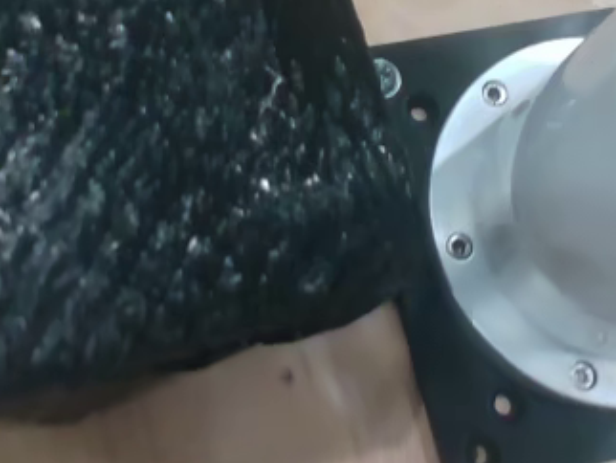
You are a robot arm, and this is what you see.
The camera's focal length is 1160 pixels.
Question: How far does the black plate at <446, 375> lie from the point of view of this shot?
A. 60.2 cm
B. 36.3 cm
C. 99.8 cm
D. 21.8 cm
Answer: B

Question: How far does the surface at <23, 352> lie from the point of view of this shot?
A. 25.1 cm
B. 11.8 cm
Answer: A

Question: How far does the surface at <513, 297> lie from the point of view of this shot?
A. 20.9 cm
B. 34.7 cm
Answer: B

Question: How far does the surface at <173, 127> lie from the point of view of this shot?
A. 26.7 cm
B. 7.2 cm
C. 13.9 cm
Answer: A

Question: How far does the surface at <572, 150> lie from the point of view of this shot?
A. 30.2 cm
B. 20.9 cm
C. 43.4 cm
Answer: A

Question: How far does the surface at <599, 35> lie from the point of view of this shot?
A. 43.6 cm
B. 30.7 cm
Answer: B

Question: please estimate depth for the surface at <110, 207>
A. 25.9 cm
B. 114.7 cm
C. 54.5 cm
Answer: A

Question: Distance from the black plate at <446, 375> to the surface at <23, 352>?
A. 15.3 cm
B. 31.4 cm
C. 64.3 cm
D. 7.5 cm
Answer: A

